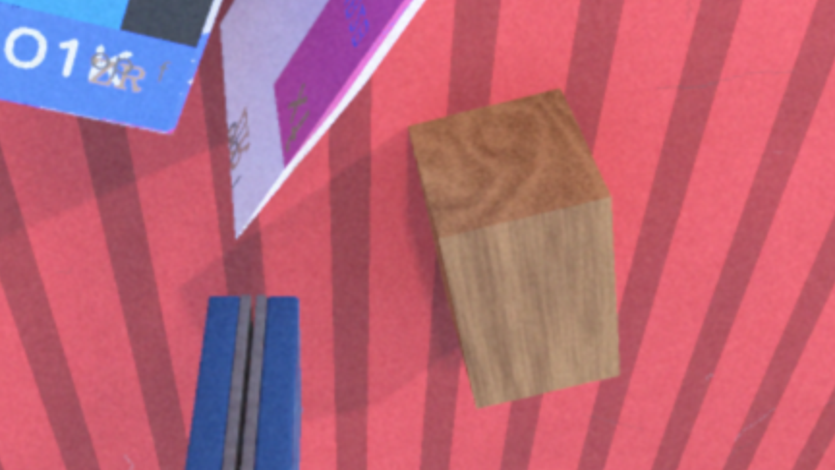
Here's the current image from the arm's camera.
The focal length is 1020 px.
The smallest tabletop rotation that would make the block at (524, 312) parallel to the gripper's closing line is 77 deg.
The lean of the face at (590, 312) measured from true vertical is 90 deg.
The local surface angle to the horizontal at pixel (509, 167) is 90 deg.
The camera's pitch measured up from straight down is 47 deg.
